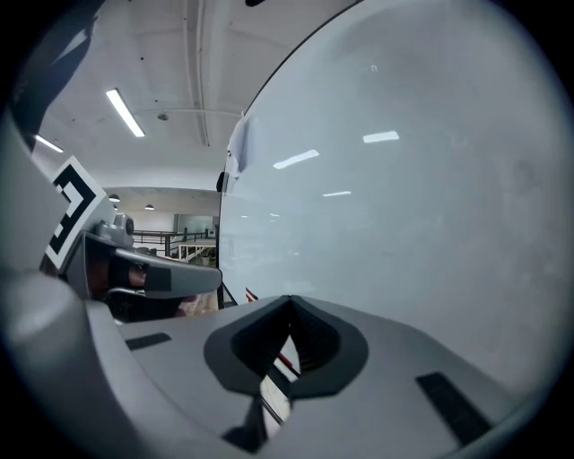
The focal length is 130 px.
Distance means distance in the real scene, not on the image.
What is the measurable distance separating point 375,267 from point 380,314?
5.0 centimetres

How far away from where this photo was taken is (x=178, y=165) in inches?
105.92

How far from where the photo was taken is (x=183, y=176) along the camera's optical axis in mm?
2758

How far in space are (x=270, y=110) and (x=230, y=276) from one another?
642 mm

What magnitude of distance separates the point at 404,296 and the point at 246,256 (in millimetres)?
383

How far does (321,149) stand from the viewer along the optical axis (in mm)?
177

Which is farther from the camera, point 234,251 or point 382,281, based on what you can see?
point 234,251

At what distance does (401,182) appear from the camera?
10.1cm

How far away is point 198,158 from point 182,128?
861 mm

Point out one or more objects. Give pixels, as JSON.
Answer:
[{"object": "red strip", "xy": [285, 361]}]

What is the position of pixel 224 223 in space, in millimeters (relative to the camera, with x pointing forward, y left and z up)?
(660, 341, 32)

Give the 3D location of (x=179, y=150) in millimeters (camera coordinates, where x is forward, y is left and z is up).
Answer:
(2667, 2922, 2110)

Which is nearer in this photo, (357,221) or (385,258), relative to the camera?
(385,258)

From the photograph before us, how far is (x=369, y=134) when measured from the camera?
0.121 metres

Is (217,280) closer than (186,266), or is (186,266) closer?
(186,266)

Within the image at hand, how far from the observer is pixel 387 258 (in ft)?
0.365

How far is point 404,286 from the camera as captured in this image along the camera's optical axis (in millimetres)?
96

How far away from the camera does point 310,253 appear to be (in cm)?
19.0
